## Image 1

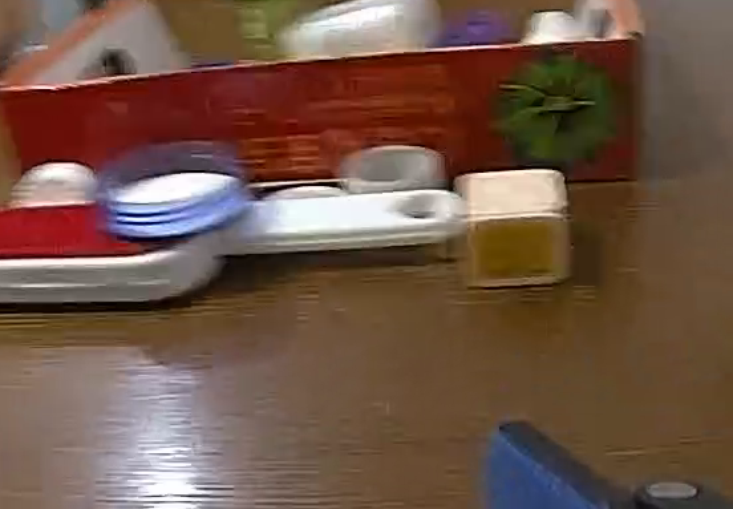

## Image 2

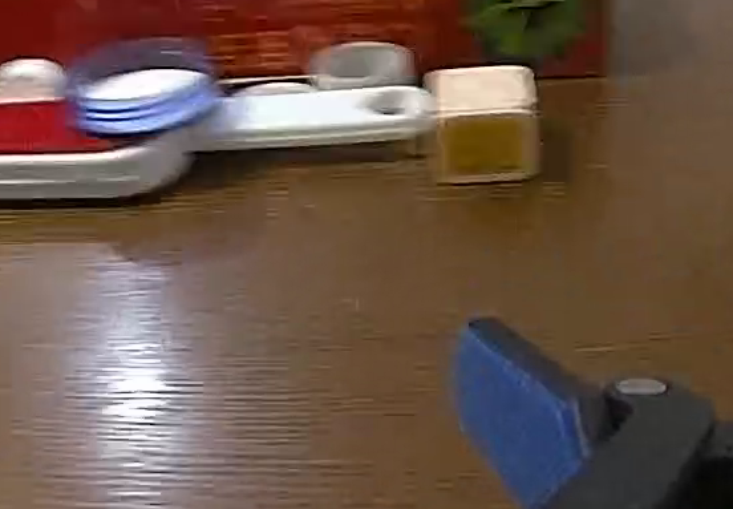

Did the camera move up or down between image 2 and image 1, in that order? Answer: up
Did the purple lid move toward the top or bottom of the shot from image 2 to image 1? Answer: bottom
